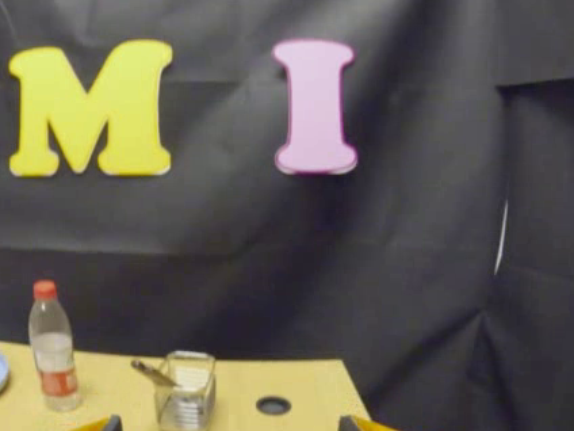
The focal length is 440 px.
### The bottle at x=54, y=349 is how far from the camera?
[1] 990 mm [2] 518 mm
[2] 518 mm

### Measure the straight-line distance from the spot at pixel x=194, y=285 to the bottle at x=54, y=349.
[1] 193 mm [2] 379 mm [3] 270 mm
[2] 379 mm

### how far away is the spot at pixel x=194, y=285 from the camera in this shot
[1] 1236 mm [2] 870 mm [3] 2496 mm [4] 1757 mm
[2] 870 mm

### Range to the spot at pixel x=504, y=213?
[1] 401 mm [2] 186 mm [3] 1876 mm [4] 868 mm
[4] 868 mm

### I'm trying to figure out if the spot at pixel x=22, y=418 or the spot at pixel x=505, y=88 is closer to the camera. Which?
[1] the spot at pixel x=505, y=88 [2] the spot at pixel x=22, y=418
[2] the spot at pixel x=22, y=418

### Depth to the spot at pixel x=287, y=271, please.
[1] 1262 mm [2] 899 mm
[2] 899 mm

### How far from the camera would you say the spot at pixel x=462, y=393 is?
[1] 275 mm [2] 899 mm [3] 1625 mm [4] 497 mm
[2] 899 mm

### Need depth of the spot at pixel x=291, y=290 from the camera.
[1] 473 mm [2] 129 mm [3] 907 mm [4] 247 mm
[3] 907 mm

